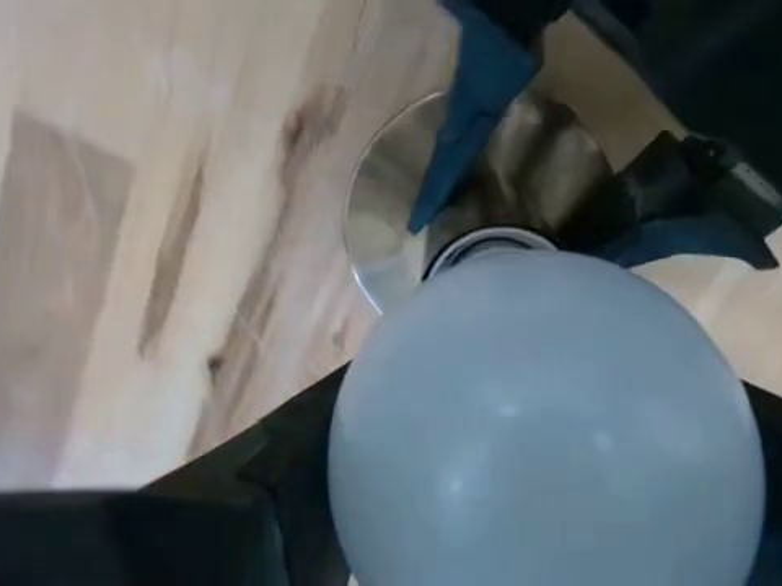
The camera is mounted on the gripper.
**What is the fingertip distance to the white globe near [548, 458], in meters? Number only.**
0.048

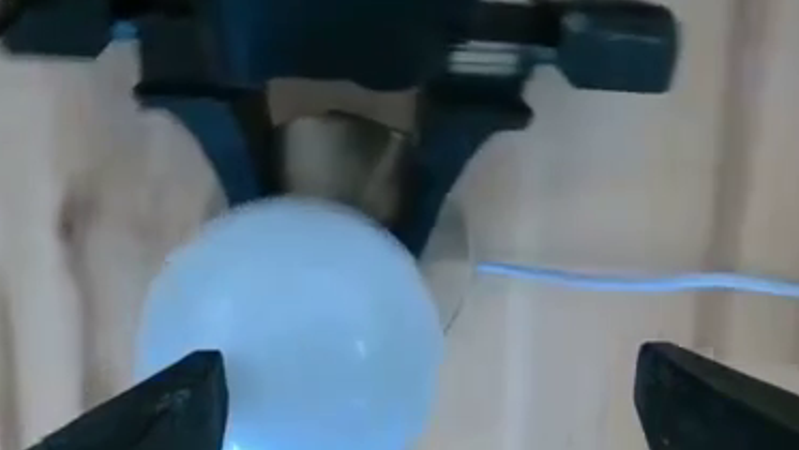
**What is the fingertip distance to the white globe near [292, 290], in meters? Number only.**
0.036

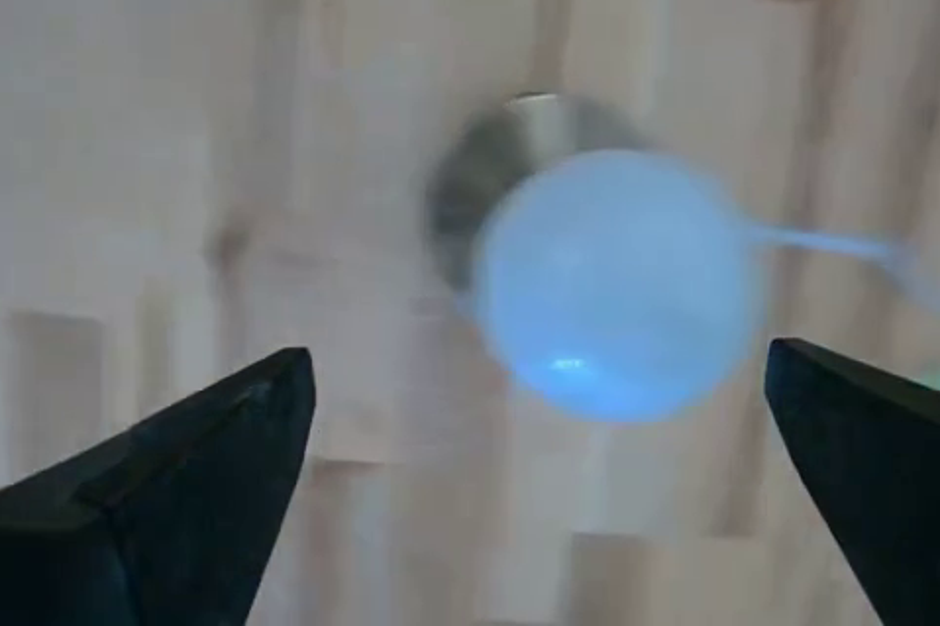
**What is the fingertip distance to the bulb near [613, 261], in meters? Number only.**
0.034

